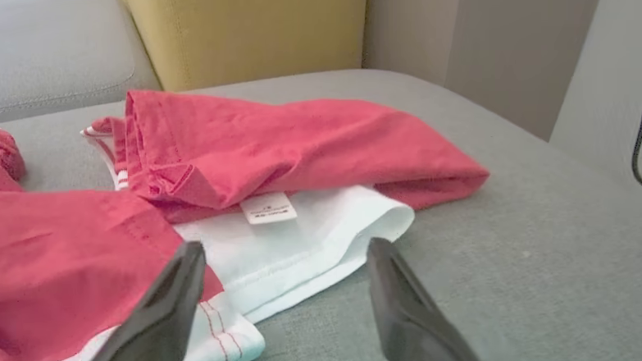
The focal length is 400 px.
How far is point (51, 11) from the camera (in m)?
0.914
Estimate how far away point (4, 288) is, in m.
0.150
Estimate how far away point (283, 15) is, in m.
0.551
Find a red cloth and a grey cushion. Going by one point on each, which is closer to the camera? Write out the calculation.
Red cloth: at (211, 149), depth: about 25.1 cm
Grey cushion: at (634, 334), depth: about 18.0 cm
Depths: 18.0 < 25.1
Answer: grey cushion
